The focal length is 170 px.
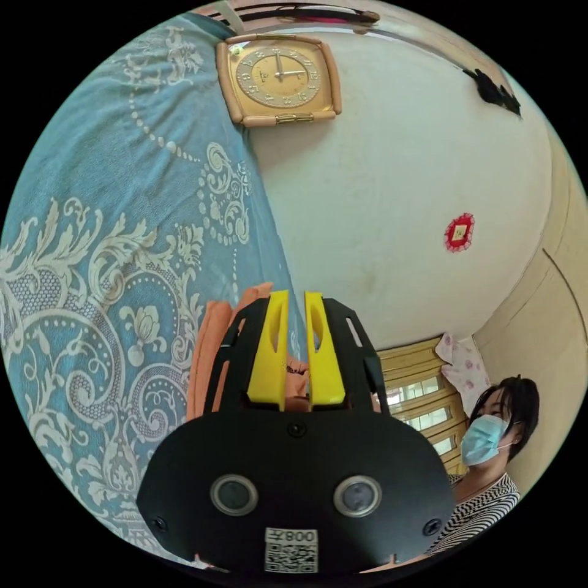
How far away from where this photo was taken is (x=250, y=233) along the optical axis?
53.7cm

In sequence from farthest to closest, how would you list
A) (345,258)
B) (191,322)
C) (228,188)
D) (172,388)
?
(345,258) → (228,188) → (191,322) → (172,388)

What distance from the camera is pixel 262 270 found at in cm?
62.4

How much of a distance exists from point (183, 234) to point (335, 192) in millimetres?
812

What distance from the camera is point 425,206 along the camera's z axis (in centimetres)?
79.4

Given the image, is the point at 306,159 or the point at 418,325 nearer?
the point at 306,159

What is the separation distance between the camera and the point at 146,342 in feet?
0.507

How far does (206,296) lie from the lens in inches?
11.62

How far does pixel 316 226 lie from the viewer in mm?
951

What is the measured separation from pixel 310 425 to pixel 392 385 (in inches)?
99.18

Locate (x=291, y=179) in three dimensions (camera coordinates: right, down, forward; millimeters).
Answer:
(-31, -596, 732)

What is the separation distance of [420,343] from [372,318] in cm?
128.6

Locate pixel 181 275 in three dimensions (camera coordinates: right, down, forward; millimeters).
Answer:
(-181, -39, 232)

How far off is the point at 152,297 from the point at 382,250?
1238mm

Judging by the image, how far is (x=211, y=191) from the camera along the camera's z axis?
31.4 cm

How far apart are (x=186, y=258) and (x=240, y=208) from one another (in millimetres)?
306

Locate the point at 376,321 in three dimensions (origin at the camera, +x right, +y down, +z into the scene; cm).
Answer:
(86.6, 22.6, 175.3)

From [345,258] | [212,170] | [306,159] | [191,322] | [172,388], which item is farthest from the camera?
[345,258]

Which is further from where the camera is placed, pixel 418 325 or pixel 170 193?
pixel 418 325

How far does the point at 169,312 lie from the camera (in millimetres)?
201

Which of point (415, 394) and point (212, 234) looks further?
point (415, 394)

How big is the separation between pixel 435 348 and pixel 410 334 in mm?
580

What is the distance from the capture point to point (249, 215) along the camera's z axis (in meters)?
0.533
